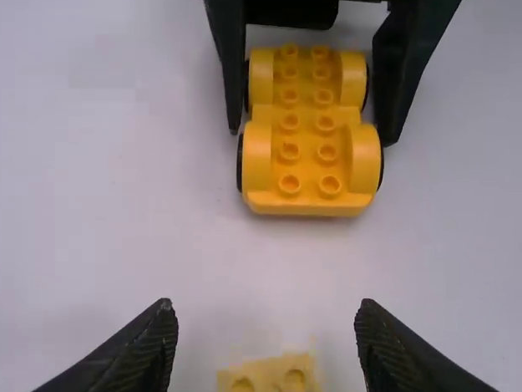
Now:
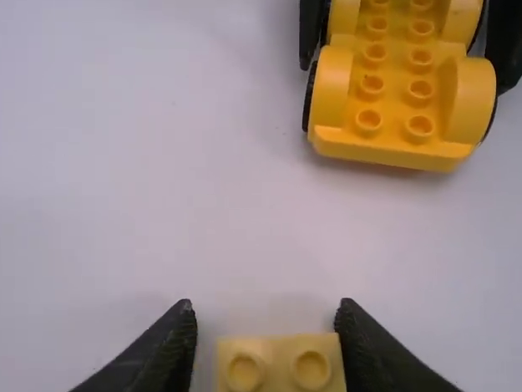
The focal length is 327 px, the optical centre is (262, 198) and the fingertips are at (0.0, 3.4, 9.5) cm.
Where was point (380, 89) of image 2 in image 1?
[296, 154]
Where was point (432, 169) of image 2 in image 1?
[344, 215]
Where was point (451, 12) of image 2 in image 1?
[344, 85]
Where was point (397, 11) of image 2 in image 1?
[303, 82]
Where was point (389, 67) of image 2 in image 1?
[302, 134]
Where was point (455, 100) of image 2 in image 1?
[353, 162]
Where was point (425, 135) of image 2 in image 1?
[334, 193]
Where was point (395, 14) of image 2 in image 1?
[302, 85]
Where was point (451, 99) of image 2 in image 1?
[350, 160]
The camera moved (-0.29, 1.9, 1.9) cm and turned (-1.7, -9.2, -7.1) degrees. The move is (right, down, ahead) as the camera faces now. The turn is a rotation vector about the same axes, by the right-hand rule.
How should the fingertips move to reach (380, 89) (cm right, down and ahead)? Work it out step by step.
In image 1: (296, 154)
Lens distortion: small
With the camera's turn undone = (296, 154) rotated by (1.7, 9.2, 7.1) degrees = (357, 151)
Shift in y = 151 - 89 = 62 px
Pixels from centre = 151 - 198 = -47 px
Depth = (focal length × move down - pixels from centre × move ahead) / shift = (327 × 1.9 - (-47) × 1.9) / 62 = (621.3 - (-89.3)) / 62 = 710.6 / 62 = 11.5 cm
Right of the camera = (x - centre x) × depth / focal length = (380 - 262) × 11.5 / 327 = 4.1 cm
Down from the camera = (y - centre y) × depth / focal length = (89 - 198) × 11.5 / 327 = -3.8 cm
From the fingertips = (right, down, depth) - fingertips = (4.1, -3.8, 11.5) - (0.0, 3.4, 9.5) = (4.1, -7.2, 2.0) cm
Between the fingers? no
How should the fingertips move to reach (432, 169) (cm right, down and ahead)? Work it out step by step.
In image 1: (344, 215)
Lens distortion: small
With the camera's turn undone = (344, 215) rotated by (1.7, 9.2, 7.1) degrees = (400, 220)
Shift in y = 220 - 169 = 51 px
Pixels from centre = 220 - 198 = 22 px
Depth = (focal length × move down - pixels from centre × move ahead) / shift = (327 × 1.9 - 22 × 1.9) / 51 = (621.3 - 41.8) / 51 = 579.5 / 51 = 11.4 cm
Right of the camera = (x - centre x) × depth / focal length = (432 - 262) × 11.4 / 327 = 5.9 cm
Down from the camera = (y - centre y) × depth / focal length = (169 - 198) × 11.4 / 327 = -1.0 cm
From the fingertips = (right, down, depth) - fingertips = (5.9, -1.0, 11.4) - (0.0, 3.4, 9.5) = (5.9, -4.4, 1.9) cm
Between the fingers? no
